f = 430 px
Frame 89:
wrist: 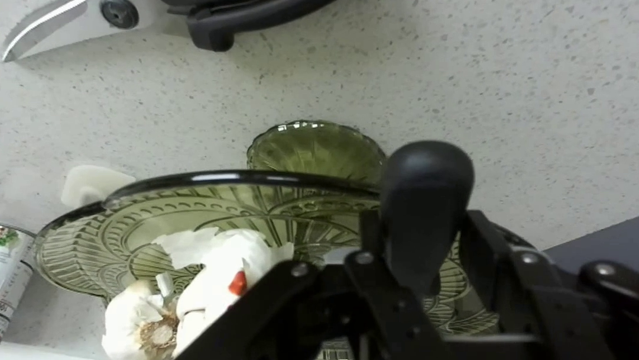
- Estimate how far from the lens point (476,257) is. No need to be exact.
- 142 mm.
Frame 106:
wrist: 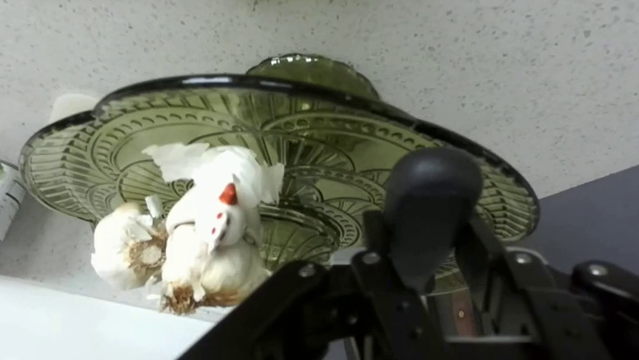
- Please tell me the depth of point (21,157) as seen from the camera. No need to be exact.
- 229 mm.
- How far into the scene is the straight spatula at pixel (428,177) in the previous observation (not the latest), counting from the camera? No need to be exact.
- 131 mm.
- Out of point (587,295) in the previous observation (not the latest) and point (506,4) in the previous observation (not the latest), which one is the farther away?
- Point (506,4) in the previous observation (not the latest).
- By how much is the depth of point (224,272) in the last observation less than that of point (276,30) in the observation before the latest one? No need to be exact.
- 60 mm.
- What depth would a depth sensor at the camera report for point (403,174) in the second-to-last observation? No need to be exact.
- 134 mm.
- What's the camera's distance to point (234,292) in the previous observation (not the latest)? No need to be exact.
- 182 mm.
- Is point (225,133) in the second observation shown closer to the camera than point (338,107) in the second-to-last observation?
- Yep.
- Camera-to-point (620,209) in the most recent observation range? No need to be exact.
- 380 mm.
